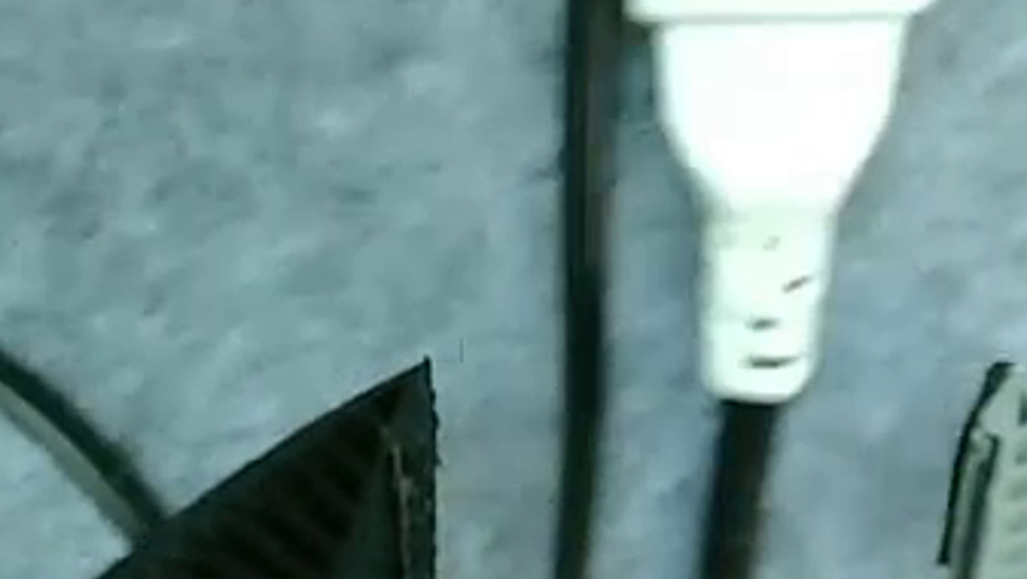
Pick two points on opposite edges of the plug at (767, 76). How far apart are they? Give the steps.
Real size ≈ 1.9 cm
Edges: (655, 40), (889, 116)
Apparent size = √((889 − 655)² + (116 − 40)²) = 246 px
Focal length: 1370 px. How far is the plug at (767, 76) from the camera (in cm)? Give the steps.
Depth = focal length × real size / apparent size = 1370 × 1.9 / 246 = 10.6 cm
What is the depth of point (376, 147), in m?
0.127
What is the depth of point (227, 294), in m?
0.133
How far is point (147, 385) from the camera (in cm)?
13.6
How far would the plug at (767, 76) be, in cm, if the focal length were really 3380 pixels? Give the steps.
Depth = focal length × real size / apparent size = 3380 × 1.9 / 246 = 26.1 cm
